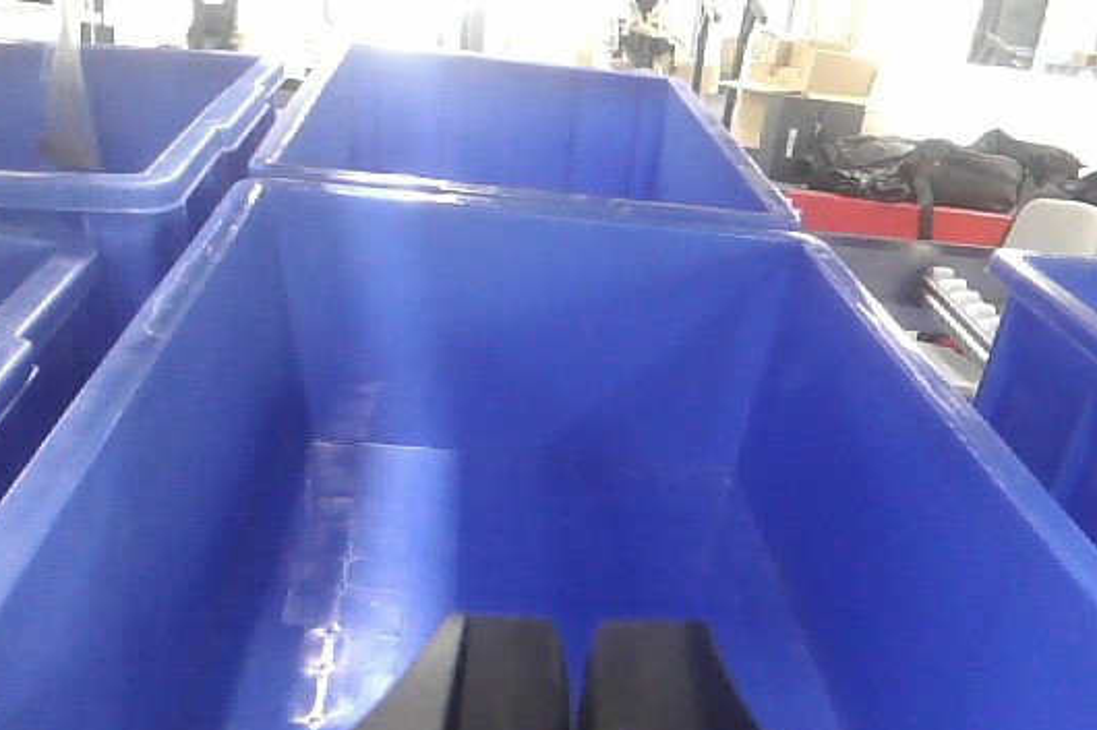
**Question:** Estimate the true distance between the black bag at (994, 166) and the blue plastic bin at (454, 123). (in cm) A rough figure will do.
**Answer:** around 166 cm

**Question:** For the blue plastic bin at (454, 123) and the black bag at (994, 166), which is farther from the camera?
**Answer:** the black bag

